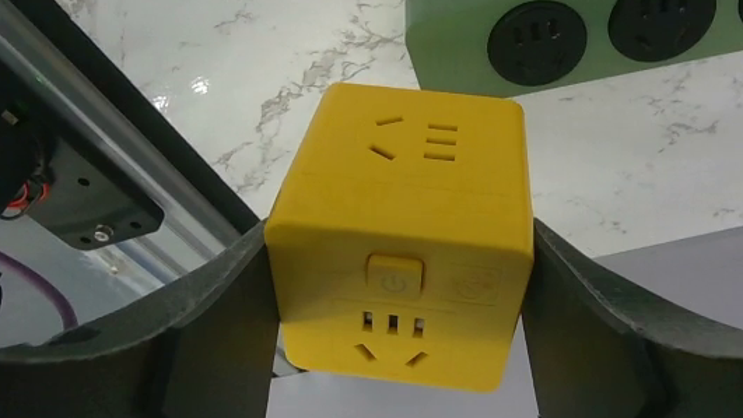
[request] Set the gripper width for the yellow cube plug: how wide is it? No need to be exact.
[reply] approx. 0.06 meters
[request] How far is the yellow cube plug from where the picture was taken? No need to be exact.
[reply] approx. 0.12 meters
